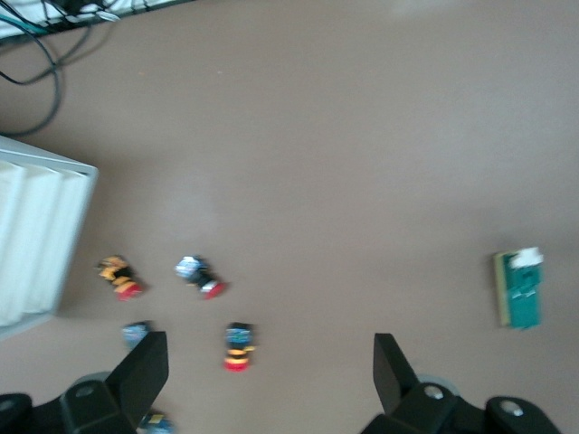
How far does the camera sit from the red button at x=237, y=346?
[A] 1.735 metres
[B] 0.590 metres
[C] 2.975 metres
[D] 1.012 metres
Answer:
[B]
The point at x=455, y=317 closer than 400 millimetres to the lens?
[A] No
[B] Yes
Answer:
[A]
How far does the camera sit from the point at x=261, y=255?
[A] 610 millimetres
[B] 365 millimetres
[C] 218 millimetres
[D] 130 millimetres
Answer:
[A]
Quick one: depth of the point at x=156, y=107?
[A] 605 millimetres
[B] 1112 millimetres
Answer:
[A]
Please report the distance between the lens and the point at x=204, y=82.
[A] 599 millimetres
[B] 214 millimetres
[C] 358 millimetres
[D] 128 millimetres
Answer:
[A]
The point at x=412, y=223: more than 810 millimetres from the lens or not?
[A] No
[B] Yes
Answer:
[A]
